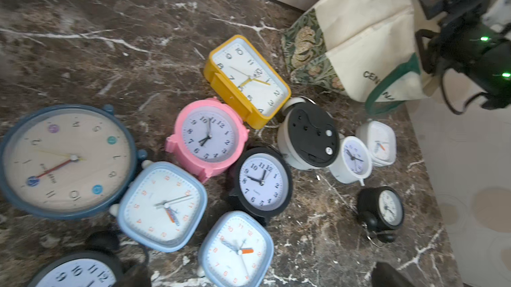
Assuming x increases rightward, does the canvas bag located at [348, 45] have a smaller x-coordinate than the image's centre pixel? No.
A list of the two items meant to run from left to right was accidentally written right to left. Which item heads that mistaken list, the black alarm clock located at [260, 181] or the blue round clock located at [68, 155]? The black alarm clock.
